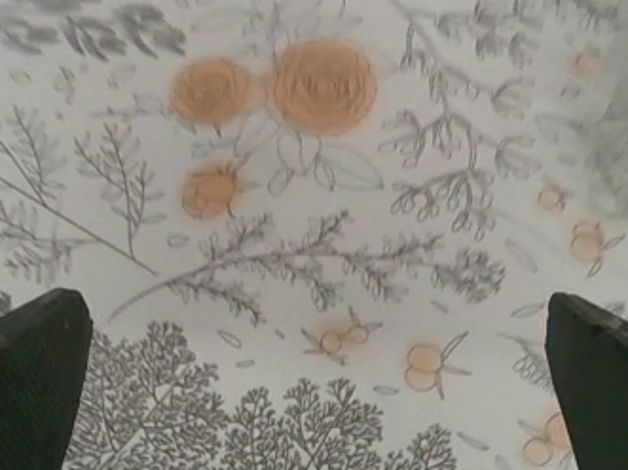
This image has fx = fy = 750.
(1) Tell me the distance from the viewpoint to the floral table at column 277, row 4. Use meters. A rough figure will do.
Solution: The range from the camera to the floral table at column 277, row 4 is 0.28 meters.
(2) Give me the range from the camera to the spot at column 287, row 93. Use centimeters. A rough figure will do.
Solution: The range from the camera to the spot at column 287, row 93 is 27 centimeters.
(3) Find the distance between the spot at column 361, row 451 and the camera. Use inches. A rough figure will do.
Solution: The spot at column 361, row 451 has a depth from the camera of 9 inches.
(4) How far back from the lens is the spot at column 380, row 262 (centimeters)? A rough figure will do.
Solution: Seen from the camera, the spot at column 380, row 262 lies at a depth of 25 centimeters.
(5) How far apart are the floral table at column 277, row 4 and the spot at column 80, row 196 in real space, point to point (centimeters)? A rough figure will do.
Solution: The distance of the floral table at column 277, row 4 from the spot at column 80, row 196 is about 10 centimeters.
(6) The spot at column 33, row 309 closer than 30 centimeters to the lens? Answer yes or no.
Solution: yes
